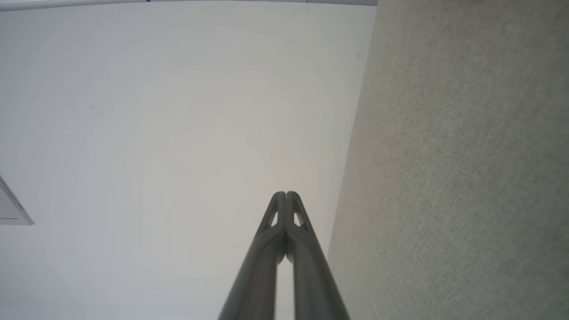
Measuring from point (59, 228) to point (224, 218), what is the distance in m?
0.478

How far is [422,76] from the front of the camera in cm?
19.0

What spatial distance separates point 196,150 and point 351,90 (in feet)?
1.367

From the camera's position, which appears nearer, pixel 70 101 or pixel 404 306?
pixel 404 306

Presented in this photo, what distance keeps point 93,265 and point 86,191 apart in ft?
0.873

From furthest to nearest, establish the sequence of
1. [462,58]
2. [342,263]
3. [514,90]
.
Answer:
[342,263], [462,58], [514,90]

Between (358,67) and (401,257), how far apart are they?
442 millimetres

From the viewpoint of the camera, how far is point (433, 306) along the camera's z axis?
0.173 meters

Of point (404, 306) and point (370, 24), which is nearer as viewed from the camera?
point (404, 306)

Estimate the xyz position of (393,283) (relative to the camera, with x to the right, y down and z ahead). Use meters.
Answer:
(0.116, 0.131, 0.230)

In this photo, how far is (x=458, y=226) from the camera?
15.0 centimetres

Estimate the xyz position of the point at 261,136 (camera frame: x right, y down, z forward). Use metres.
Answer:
(-0.059, -0.060, 0.562)

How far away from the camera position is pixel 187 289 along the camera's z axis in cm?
72.1

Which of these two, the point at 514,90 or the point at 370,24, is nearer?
the point at 514,90

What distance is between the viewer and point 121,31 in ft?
1.506

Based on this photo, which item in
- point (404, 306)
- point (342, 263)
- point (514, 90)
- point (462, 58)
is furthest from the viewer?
point (342, 263)

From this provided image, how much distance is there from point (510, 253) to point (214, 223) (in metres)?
0.637

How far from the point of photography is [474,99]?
13.8 cm

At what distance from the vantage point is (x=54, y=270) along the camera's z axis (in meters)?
0.655

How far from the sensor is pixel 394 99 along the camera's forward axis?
237 mm

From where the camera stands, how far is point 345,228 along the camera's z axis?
407mm

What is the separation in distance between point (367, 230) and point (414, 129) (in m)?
0.159

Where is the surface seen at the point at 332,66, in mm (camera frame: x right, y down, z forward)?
(114, -220, 518)
